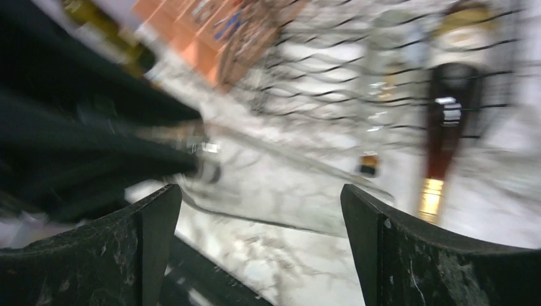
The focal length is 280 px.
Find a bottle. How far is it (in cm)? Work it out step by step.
Position in the image: (459, 64)
Opposite edges: (428, 108), (478, 116)
Size in pixels = sqrt((478 - 428)^2 + (116 - 108)^2) = 51 px
Real size ≈ 6.4 cm
Distance = focal length * real size / size in pixels = 280 * 6.4 / 51 = 35.1 cm
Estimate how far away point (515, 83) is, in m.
0.406
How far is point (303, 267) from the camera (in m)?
0.442
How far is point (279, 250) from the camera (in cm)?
46.4
